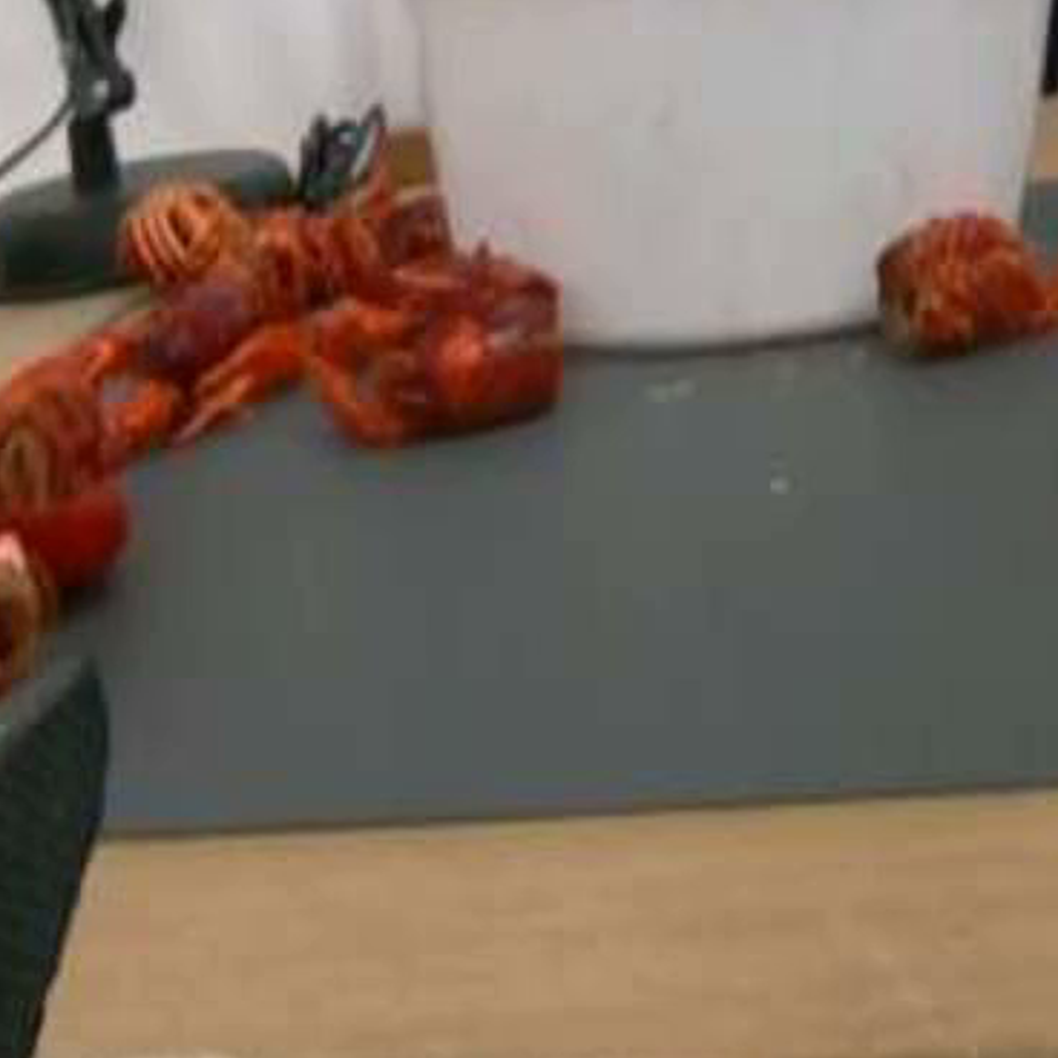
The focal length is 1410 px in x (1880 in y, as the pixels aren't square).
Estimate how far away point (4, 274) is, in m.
0.62
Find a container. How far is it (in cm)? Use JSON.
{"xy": [694, 110], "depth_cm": 38.0}
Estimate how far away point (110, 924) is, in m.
0.20
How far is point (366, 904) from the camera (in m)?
0.20
